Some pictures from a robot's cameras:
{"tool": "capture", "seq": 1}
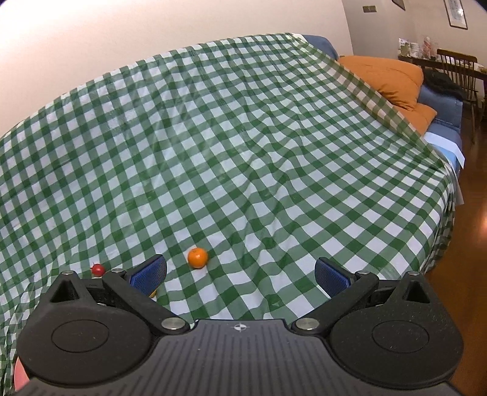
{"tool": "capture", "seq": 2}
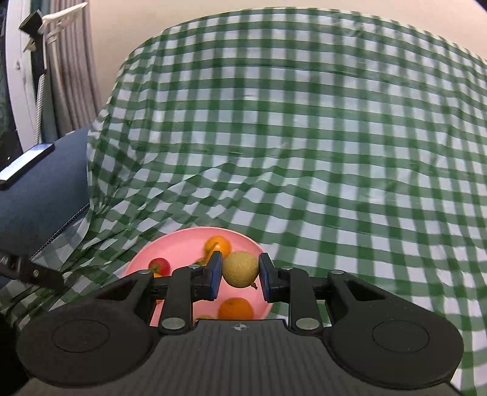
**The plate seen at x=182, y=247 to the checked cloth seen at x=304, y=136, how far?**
About 36.4 cm.

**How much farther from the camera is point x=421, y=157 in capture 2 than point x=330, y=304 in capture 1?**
30.6 cm.

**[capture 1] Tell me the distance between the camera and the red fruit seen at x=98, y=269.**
About 43.8 cm.

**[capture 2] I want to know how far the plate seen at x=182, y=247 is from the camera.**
About 33.0 cm.

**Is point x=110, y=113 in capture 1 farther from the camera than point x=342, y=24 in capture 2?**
Yes.

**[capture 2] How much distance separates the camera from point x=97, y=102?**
About 84.5 cm.

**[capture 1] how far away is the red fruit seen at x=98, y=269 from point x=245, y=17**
About 110.0 cm.

